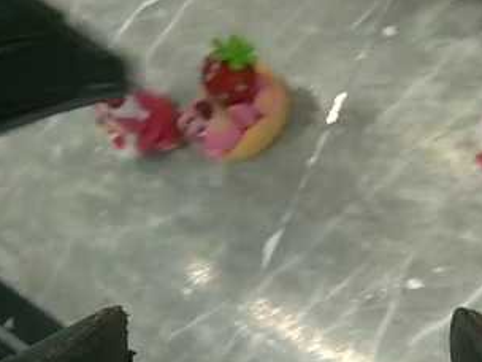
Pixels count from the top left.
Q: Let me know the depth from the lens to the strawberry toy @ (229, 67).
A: 32.8 centimetres.
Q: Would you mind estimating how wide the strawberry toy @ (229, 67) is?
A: 2.9 centimetres.
